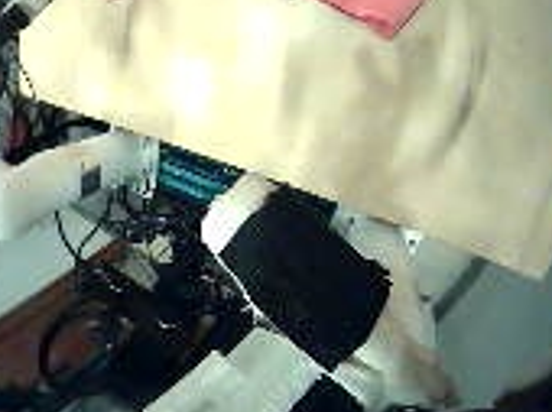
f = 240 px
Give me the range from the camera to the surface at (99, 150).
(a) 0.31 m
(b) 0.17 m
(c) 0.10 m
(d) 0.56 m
(a)
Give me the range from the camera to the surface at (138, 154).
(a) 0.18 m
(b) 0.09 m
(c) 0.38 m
(c)
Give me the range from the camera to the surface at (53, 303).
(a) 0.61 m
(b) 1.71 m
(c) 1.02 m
(c)
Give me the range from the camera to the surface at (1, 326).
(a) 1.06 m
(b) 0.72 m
(b)
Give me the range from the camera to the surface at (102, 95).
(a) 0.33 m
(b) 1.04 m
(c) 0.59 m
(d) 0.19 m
(a)
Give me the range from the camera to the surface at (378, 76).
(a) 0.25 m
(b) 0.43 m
(a)
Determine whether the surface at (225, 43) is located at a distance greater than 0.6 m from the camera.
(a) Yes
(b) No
(b)
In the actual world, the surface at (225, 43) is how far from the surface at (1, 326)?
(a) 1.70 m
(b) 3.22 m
(a)
